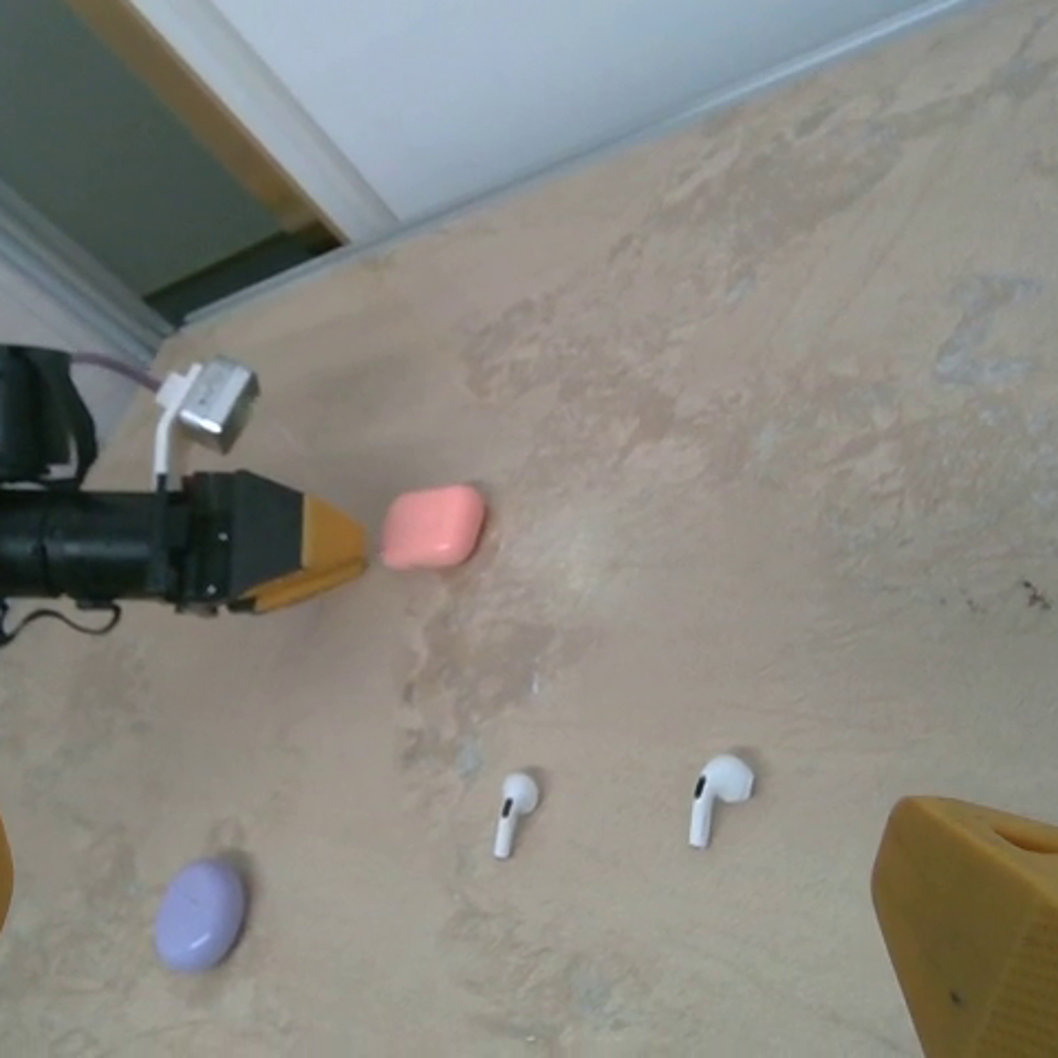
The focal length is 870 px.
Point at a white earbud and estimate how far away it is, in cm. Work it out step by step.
Location: (726, 781)
Edge pixels: (691, 822), (744, 763)
Size in the image = √((744 − 691)² + (822 − 763)²) = 79 px
Physical size ≈ 2.7 cm
Depth = focal length × physical size ÷ size in the image = 870 × 2.7 ÷ 79 = 29.7 cm
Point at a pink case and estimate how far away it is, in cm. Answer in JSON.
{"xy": [430, 527], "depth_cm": 43.9}
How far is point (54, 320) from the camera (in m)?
0.871
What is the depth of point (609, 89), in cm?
63.5
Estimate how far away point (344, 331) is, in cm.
65.8
